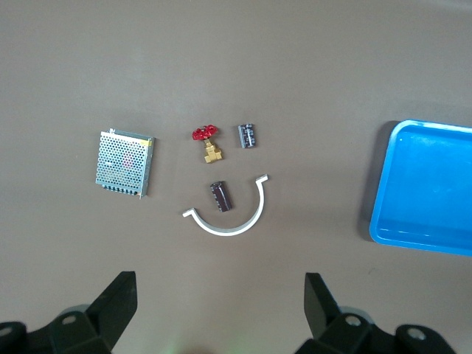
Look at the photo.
Operator: so is the dark cylindrical capacitor at pixel <218, 188> left of the tool tip or what
Robot: yes
